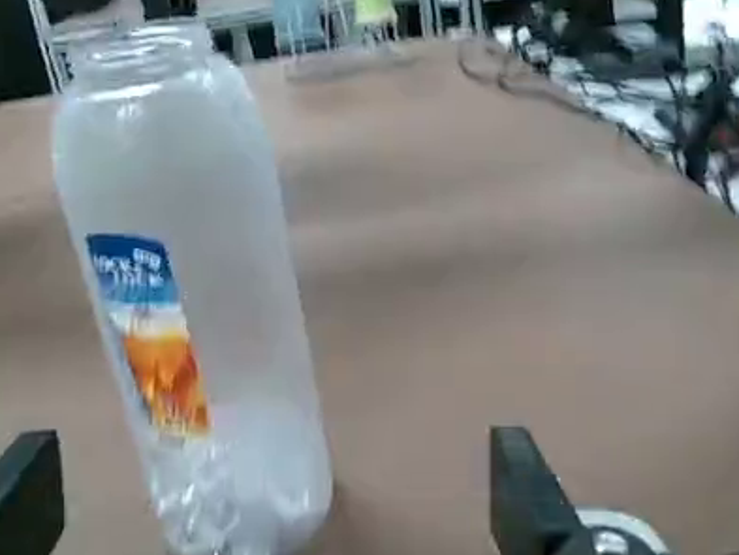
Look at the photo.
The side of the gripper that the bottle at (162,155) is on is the left.
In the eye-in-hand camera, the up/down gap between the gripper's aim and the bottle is 4.9 centimetres up.
